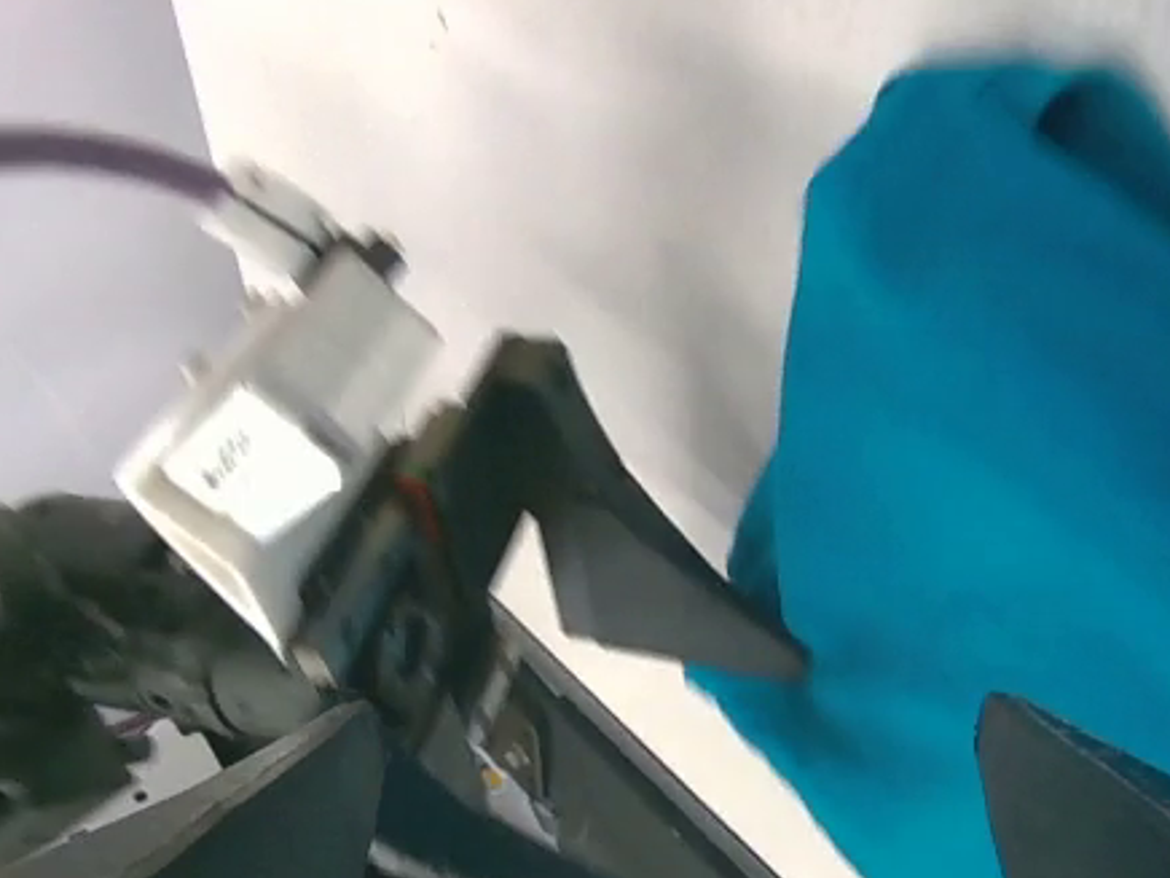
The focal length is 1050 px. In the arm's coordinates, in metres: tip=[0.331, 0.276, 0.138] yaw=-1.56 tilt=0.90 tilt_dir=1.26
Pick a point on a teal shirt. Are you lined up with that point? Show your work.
Teal shirt: pixel (1114, 532)
Going straight down, the gripper lands at: (1079, 479)
Offset right in the image ≈ 0.010 m
Offset up in the image ≈ -0.008 m
Image right, in the arm's axes = (cos(yaw), sin(yaw)) = (cos(-1.56), sin(-1.56)) = (0.011, -1.000)
Image up, in the arm's axes = (-sin(yaw), cos(yaw)) = (1.000, 0.011)
Move = offset right × image right + offset up × image up = 0.010 × (0.011, -1.000) + (-0.008) × (1.000, 0.011) = (-0.008, -0.010) m
New position = tip + move = (0.331, 0.276) + (-0.008, -0.010) = (0.323, 0.266) m
Length of the move = √((-0.008)² + (-0.010)²) = 0.013 m
Lined up (within 0.02 m)? 0.013 < 0.02, so yes
